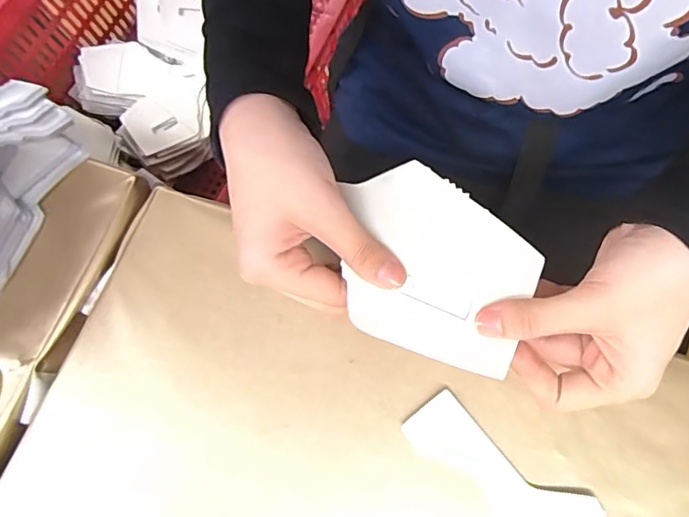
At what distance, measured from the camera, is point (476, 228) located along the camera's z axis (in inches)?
10.30

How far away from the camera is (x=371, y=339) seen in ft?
1.065

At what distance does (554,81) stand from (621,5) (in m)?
0.057

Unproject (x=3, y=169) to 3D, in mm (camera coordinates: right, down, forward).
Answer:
(-229, -60, 387)

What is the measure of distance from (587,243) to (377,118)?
0.666 ft

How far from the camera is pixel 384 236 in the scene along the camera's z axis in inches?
10.74

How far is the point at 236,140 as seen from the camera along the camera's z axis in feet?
0.861

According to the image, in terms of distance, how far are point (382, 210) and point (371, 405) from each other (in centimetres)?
12.0

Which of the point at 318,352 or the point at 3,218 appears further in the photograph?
the point at 3,218

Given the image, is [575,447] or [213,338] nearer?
[575,447]

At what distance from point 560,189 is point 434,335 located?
196 millimetres

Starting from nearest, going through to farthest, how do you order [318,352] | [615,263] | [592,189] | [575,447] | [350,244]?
1. [615,263]
2. [350,244]
3. [575,447]
4. [318,352]
5. [592,189]

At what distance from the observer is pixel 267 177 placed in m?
0.250

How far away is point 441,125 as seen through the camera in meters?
0.401

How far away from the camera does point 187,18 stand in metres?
0.800

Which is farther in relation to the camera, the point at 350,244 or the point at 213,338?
the point at 213,338

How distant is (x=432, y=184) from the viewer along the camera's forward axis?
0.898ft

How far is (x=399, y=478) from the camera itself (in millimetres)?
295

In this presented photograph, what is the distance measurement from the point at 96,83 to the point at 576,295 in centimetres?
78.1

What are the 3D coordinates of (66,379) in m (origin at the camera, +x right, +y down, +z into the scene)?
(-0.174, 0.077, 0.354)

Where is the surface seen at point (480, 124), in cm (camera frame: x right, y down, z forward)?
(10.0, -9.7, 36.7)

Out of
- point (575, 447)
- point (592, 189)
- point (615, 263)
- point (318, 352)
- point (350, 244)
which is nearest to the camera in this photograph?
point (615, 263)

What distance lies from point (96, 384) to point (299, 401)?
13.1 cm
